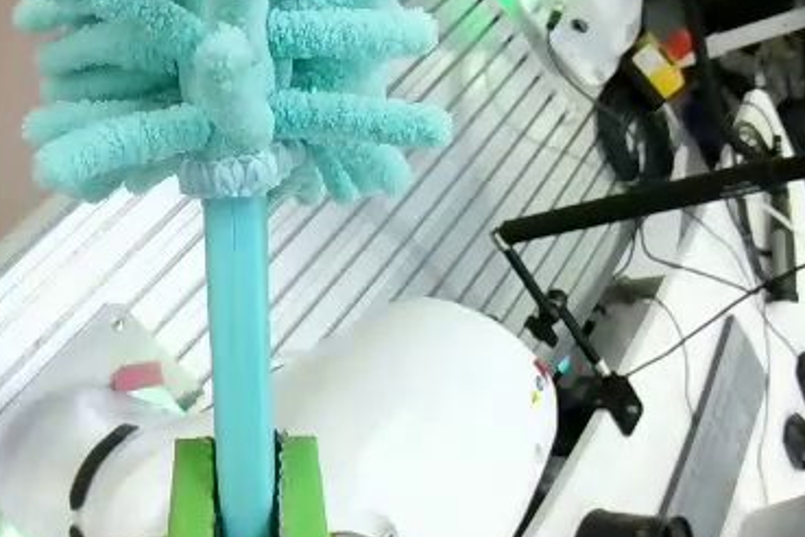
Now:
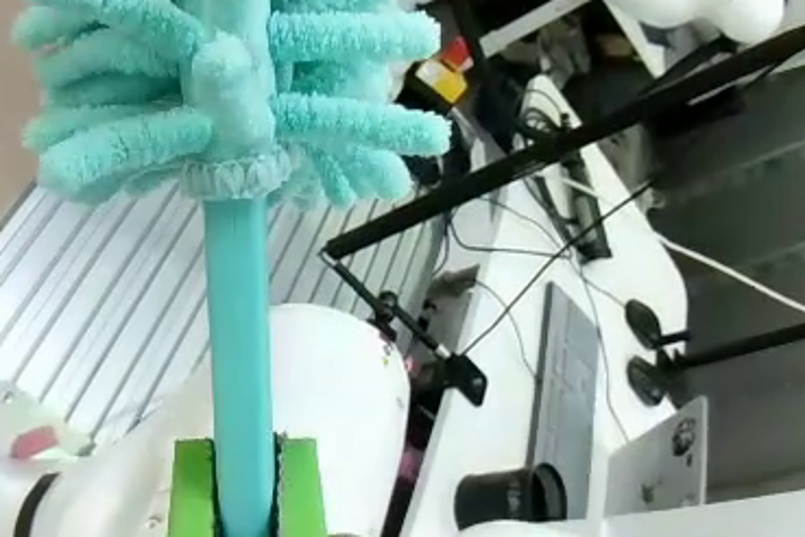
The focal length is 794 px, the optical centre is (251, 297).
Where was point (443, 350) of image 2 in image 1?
[604, 366]
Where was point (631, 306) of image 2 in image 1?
[804, 358]
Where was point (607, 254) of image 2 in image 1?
[793, 297]
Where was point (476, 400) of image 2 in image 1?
[626, 429]
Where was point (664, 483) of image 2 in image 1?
out of view
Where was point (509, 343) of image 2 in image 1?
[675, 374]
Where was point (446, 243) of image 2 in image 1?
[631, 248]
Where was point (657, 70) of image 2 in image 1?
out of view
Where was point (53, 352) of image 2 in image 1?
[180, 284]
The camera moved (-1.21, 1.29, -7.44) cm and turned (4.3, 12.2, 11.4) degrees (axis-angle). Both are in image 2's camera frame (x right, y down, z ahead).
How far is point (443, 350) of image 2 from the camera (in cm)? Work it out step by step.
In image 1: (604, 366)
Lens distortion: too large to triangulate
Estimated depth ≈ 91.7 cm
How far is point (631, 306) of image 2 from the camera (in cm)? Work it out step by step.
In image 1: (804, 358)
Lens distortion: too large to triangulate
Estimated depth ≈ 125.2 cm
